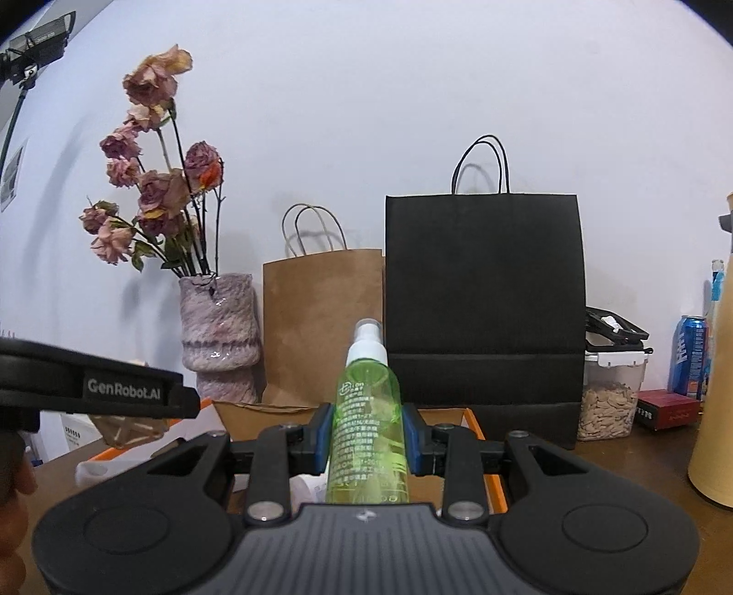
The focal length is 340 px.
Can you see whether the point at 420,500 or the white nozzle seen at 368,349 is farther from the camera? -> the point at 420,500
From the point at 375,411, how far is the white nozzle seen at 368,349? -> 4.4 cm
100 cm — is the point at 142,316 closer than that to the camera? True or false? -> true
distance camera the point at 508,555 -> 4.2 cm
